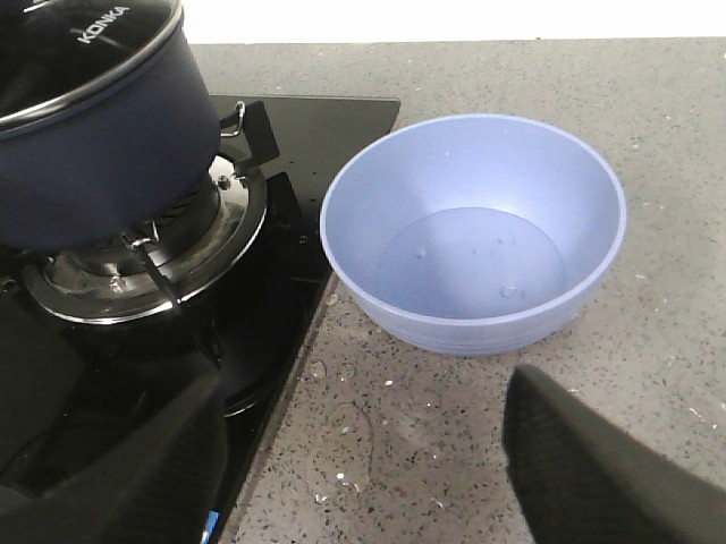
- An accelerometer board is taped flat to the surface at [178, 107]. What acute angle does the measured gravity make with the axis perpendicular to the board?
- 85 deg
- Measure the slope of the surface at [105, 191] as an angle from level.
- 88 deg
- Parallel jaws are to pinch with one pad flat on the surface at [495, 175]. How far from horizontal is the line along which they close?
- 22 deg
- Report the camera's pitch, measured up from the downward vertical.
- 41 deg
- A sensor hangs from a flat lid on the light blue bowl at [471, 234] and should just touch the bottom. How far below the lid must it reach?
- 0.065 metres
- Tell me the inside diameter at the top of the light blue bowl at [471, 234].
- 0.143 metres
